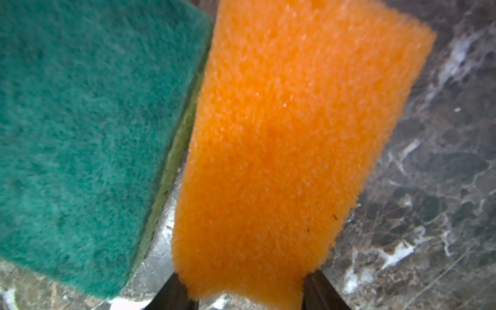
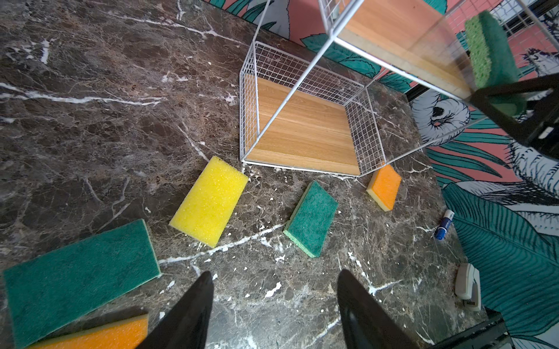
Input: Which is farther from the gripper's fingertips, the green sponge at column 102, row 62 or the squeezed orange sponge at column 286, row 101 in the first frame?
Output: green sponge
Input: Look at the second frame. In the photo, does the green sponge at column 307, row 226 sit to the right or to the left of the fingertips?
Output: right
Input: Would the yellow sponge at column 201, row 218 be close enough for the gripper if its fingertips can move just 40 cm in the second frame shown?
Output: yes
